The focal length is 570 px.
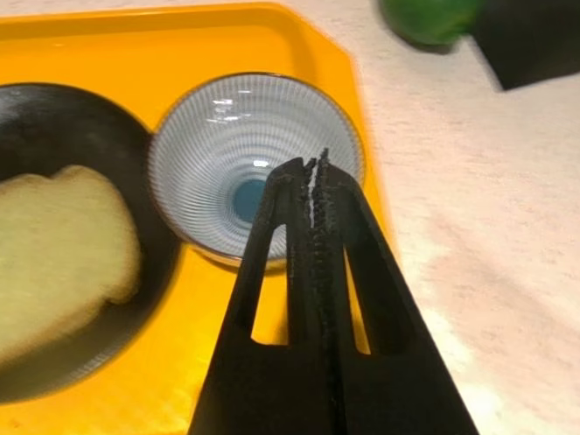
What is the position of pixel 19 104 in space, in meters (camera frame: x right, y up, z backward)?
(-0.172, 0.072, -0.348)

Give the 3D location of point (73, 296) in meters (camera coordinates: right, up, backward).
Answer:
(-0.117, -0.042, -0.298)

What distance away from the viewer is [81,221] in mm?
316

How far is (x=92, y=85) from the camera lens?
0.380 meters

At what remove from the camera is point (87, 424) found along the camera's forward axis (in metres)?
0.297

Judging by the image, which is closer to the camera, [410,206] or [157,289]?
[157,289]

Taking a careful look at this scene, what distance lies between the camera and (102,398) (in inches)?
11.95

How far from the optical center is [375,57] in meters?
0.418

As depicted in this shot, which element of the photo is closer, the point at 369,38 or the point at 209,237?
the point at 209,237

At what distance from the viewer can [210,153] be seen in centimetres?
33.5

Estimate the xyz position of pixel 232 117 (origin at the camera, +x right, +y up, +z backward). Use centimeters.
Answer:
(-3.5, 5.9, -33.4)

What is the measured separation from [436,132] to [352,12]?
117 millimetres

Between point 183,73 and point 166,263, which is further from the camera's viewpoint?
point 183,73

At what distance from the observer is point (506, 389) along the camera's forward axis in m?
0.328

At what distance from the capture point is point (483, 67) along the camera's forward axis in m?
0.423

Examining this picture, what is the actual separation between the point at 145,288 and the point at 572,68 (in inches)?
13.55

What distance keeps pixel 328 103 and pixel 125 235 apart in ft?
0.450

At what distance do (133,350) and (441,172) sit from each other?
0.225 meters

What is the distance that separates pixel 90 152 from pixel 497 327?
0.267 m

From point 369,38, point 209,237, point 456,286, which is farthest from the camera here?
point 369,38

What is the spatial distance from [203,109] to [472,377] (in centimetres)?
21.5

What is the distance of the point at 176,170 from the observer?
31.3 cm

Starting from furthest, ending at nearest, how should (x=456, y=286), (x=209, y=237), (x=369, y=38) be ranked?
(x=369, y=38) → (x=456, y=286) → (x=209, y=237)
